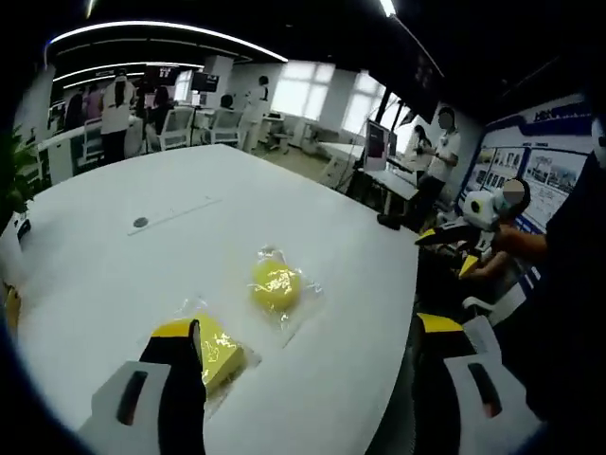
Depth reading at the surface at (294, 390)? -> 19.6 centimeters
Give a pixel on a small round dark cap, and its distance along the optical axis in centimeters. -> (141, 223), 35.1 centimeters
